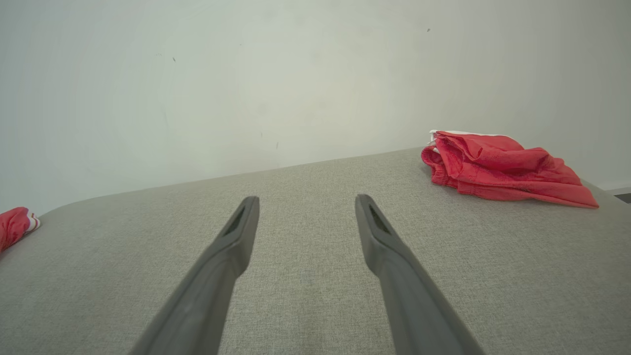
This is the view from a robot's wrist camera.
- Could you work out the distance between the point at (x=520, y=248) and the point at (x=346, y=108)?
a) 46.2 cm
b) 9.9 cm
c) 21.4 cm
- a
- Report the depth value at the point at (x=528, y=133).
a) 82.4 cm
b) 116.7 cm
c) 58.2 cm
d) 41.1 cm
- c
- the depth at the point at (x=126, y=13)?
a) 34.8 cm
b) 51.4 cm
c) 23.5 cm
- b
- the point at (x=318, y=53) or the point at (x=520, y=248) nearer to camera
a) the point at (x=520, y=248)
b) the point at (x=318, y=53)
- a
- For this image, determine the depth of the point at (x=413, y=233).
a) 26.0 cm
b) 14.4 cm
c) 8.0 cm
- a
